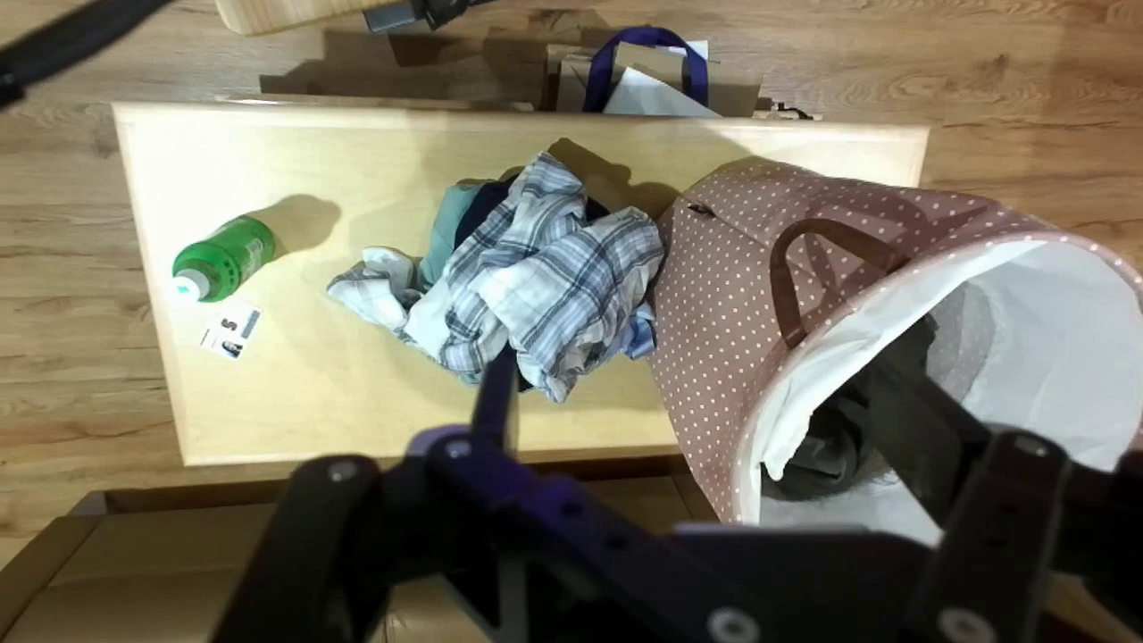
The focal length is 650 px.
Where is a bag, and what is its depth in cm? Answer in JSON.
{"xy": [815, 260], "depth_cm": 57.5}
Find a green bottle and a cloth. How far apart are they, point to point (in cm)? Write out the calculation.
Green bottle: at (220, 260), depth: about 70.6 cm
Cloth: at (541, 287), depth: about 73.1 cm
Gap across the image: about 34.6 cm
Depth gap = 73.1 - 70.6 = 2.5 cm
Total distance = sqrt(gap across the image^2 + depth gap^2) = sqrt(34.6^2 + 2.5^2) = 34.7 cm
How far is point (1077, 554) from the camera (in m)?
0.115
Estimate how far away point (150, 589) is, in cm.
118.3
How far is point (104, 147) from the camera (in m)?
1.277
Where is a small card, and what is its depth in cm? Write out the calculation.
Location: (228, 333)
Opposite edges: (218, 353), (244, 302)
Size in the image = sqrt((244 - 218)^2 + (353 - 302)^2) = 57 px
True size: about 8.1 cm
Depth = focal length * true size / size in the image = 650 * 8.1 / 57 = 92.4 cm
